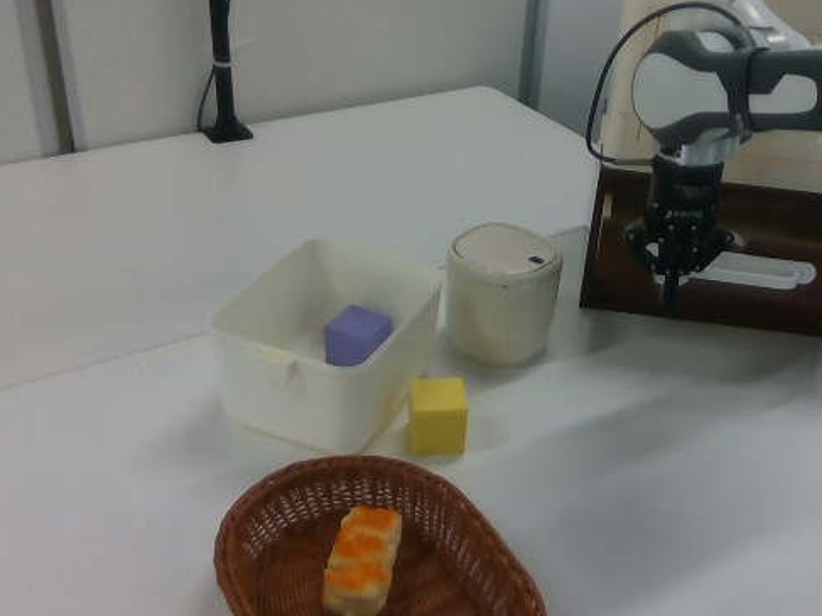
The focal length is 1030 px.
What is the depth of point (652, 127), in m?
0.935
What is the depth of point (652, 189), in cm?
110.9
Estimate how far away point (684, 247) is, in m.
1.141
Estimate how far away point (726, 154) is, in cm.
106.3
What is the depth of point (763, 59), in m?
0.819
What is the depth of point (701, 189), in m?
1.078
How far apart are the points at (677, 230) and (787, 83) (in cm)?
33.8
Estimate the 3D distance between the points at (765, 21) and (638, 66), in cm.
13.3
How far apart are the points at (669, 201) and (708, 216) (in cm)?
5.9
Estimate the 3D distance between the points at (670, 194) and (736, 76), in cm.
25.3
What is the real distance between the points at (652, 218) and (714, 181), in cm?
7.9
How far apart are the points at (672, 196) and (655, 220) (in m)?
0.042
